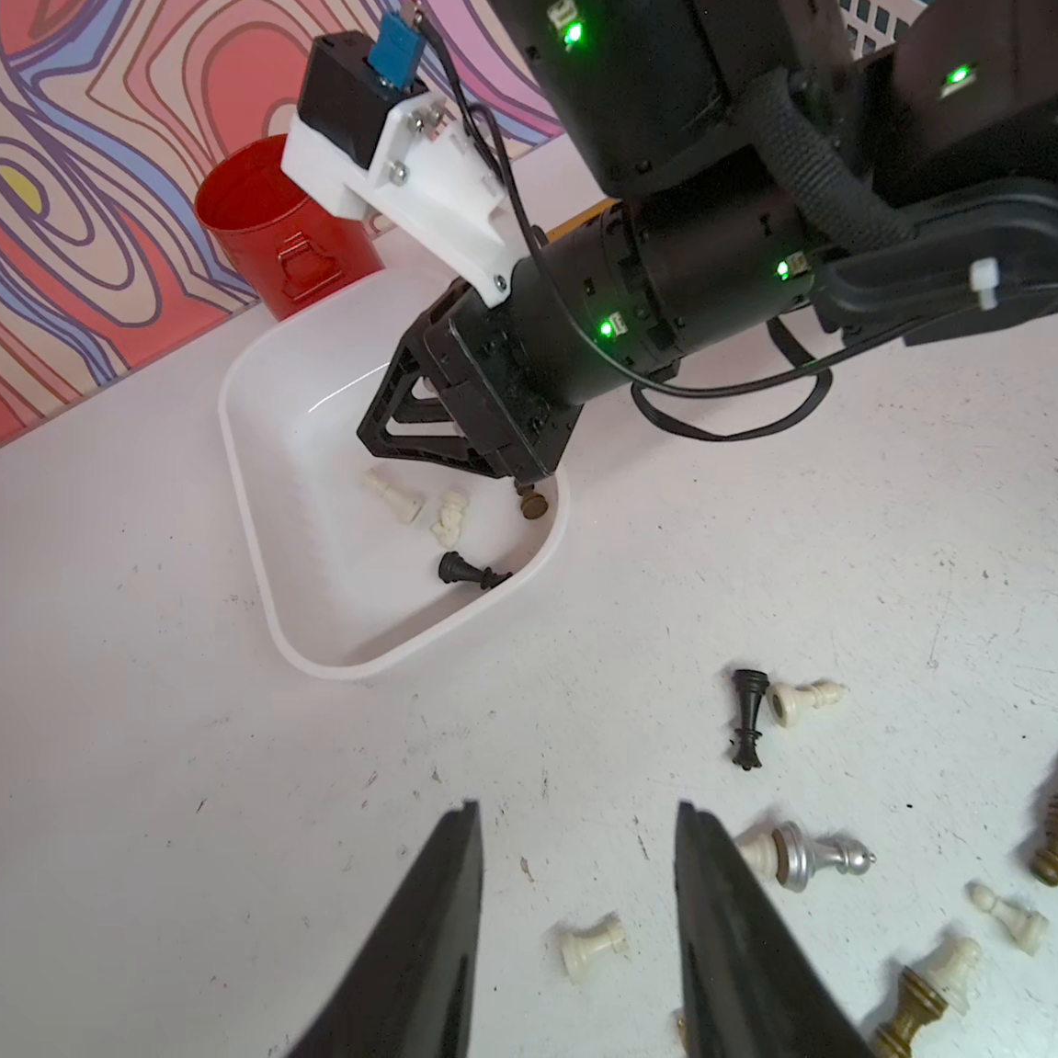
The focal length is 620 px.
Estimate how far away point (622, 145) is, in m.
0.16
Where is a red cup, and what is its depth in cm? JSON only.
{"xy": [301, 251], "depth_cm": 39.8}
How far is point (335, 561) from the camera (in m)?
0.39
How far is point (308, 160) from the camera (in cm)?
20.9
